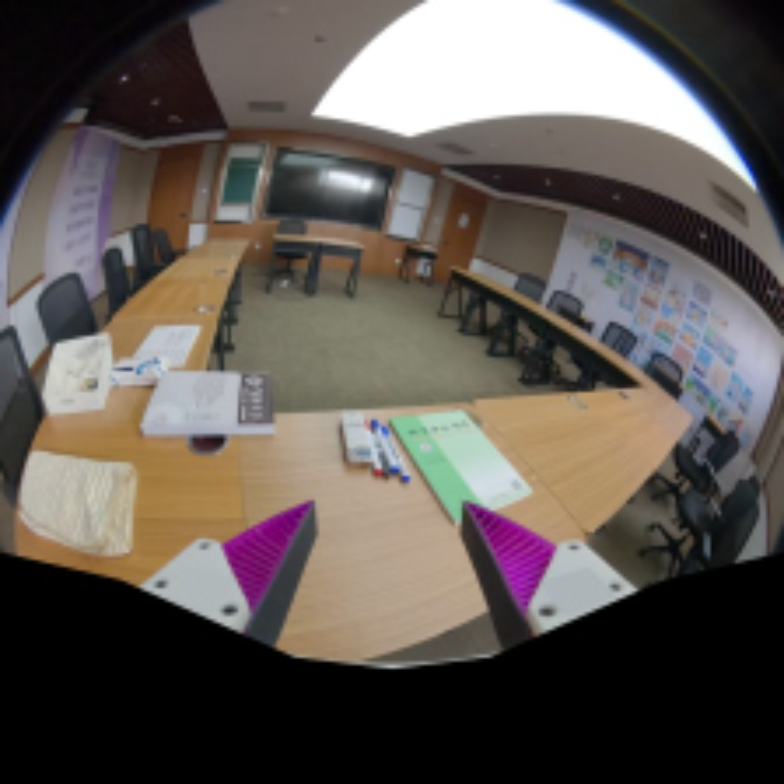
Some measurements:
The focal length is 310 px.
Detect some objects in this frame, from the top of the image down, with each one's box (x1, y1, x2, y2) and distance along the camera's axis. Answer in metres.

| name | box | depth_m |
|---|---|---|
| black television screen | [266, 150, 396, 231] | 4.146 |
| whiteboard | [396, 168, 434, 210] | 4.977 |
| whiteboard | [385, 203, 424, 242] | 5.315 |
| black office chair | [266, 217, 308, 294] | 4.034 |
| black office chair | [150, 228, 186, 266] | 2.151 |
| black office chair | [486, 273, 546, 357] | 3.415 |
| black office chair | [518, 290, 584, 385] | 3.271 |
| black office chair | [570, 322, 637, 392] | 2.777 |
| thick gray book | [140, 371, 273, 438] | 0.515 |
| green book | [392, 410, 532, 522] | 0.619 |

